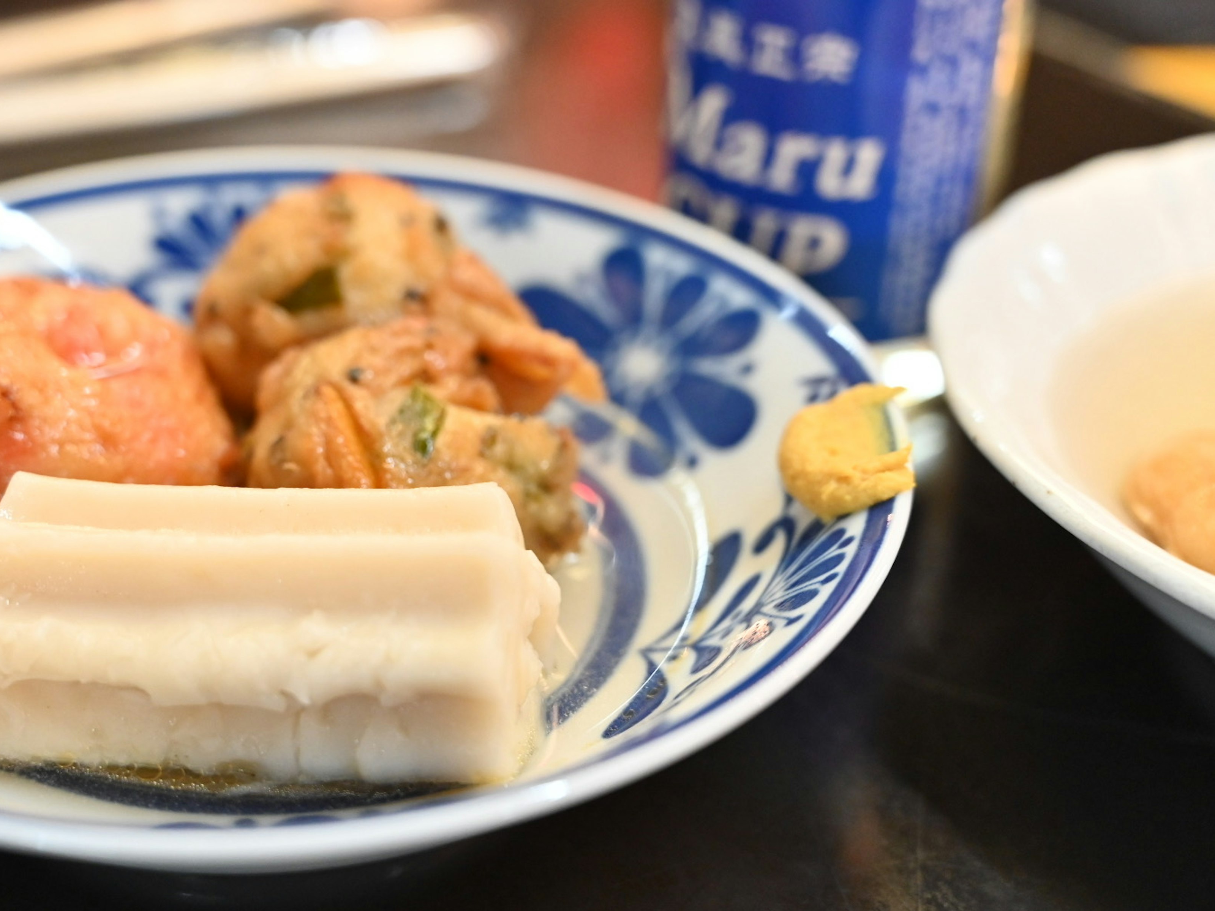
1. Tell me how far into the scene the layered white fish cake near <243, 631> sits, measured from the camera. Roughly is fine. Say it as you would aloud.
Twenty-three centimetres
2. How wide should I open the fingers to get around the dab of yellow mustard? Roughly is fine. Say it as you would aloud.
Two centimetres
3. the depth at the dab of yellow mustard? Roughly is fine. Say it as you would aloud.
Twenty-six centimetres
